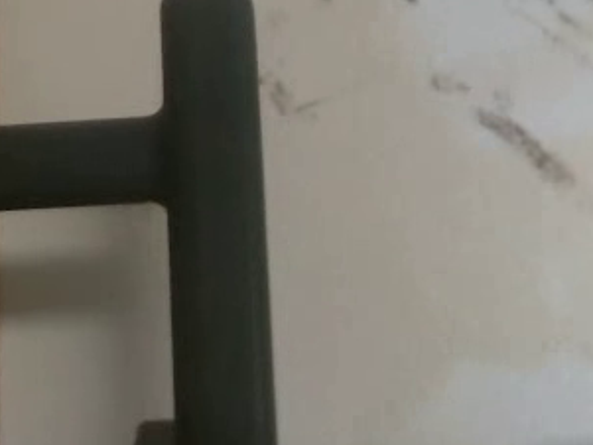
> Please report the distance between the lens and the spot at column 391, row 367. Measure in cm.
Roughly 24 centimetres
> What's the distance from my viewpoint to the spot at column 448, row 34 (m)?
Roughly 0.25 metres
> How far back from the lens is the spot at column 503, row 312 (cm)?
Roughly 24 centimetres
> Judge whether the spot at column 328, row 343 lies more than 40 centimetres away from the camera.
No
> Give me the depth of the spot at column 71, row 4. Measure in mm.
Roughly 254 millimetres
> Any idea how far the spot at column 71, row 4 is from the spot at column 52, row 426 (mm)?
Roughly 90 millimetres
